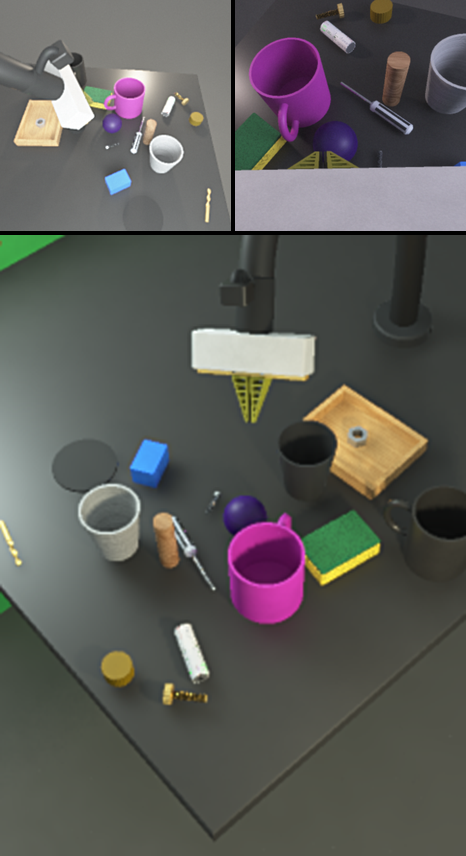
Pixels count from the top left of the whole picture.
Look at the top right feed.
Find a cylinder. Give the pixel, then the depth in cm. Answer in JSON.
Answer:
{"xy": [395, 77], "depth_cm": 27.1}

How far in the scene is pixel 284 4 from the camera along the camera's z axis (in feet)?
1.473

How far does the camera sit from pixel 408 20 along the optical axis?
404 millimetres

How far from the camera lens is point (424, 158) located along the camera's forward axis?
300 mm

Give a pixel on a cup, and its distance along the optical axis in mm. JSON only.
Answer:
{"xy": [464, 70], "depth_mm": 317}

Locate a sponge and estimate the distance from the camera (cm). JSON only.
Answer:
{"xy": [248, 147], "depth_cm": 28.8}

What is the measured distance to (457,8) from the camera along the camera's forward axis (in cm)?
157.4

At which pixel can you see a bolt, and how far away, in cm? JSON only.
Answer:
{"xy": [379, 159], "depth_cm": 29.5}

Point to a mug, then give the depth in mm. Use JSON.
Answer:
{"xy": [287, 77], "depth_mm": 351}

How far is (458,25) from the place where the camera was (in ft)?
1.282

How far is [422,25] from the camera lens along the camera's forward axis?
15.62 inches

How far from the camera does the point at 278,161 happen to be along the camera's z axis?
0.307 meters

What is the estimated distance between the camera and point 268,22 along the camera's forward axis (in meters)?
0.432

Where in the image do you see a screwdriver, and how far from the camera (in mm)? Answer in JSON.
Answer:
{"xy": [386, 113], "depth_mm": 312}

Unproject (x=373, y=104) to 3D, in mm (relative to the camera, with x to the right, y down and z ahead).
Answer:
(31, -15, 320)
